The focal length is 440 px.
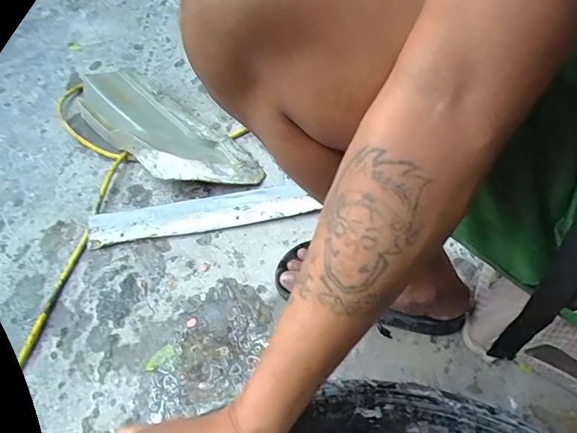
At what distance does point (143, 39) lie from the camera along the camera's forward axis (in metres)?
1.030

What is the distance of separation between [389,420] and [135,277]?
46.8 cm

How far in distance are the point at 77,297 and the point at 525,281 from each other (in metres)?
0.608

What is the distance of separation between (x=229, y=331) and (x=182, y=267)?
13.5cm

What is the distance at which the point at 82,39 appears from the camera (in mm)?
1070

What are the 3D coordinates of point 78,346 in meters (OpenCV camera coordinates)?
(-0.301, 0.186, 0.624)

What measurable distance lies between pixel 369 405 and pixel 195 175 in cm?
48.8

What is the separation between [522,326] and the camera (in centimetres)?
37.7

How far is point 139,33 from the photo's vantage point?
3.439ft

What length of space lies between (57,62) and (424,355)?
99.2 cm

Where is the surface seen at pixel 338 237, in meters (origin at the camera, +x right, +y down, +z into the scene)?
(0.030, 0.012, 0.256)

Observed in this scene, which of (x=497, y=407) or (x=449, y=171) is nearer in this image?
(x=449, y=171)

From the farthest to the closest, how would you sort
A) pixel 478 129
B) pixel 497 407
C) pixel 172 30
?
pixel 172 30, pixel 497 407, pixel 478 129

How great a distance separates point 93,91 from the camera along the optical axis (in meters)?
0.842

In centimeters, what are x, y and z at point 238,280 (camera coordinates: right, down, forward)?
(-7.7, 9.7, 66.5)

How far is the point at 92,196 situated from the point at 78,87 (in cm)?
31.1

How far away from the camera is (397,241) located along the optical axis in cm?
24.7

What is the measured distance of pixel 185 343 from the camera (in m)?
0.613

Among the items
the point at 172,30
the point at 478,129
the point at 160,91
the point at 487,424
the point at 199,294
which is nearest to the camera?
the point at 478,129

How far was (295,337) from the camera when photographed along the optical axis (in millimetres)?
268

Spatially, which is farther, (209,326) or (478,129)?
(209,326)

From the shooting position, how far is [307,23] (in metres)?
0.250

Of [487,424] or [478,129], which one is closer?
[478,129]
